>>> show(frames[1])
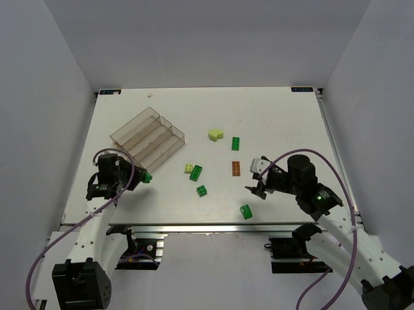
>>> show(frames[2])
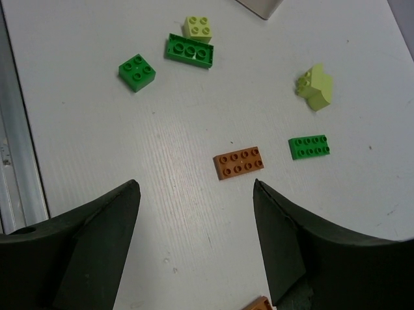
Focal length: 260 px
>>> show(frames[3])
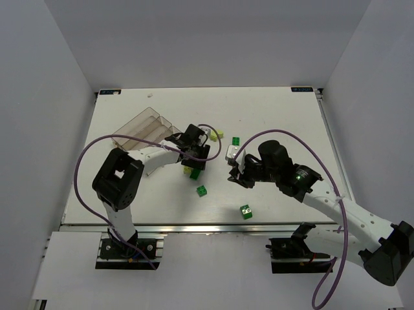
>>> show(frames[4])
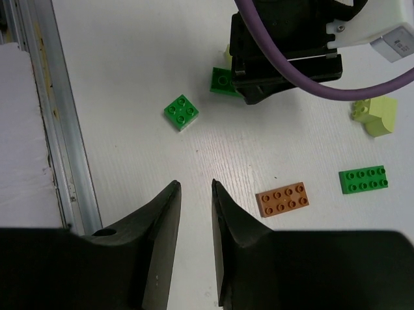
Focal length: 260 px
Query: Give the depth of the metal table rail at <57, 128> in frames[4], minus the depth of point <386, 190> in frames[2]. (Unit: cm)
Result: -10.4 centimeters
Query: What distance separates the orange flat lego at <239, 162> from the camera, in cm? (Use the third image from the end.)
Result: ~33.7 centimeters
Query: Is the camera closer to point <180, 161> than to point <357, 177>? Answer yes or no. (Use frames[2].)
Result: yes
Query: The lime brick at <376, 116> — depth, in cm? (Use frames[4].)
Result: ~33.8 centimeters
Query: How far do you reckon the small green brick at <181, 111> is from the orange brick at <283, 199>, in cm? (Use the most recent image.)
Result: ~17.3 centimeters
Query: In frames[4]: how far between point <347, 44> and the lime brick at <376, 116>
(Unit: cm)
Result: ~17.8 centimeters
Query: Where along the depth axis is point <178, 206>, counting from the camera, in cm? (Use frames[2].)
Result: ~30.6 centimeters
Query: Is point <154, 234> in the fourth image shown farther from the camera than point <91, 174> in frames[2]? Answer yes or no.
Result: no
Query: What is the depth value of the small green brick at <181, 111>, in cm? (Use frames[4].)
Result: ~31.9 centimeters
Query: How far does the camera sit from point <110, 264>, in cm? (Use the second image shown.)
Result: ~10.6 centimeters
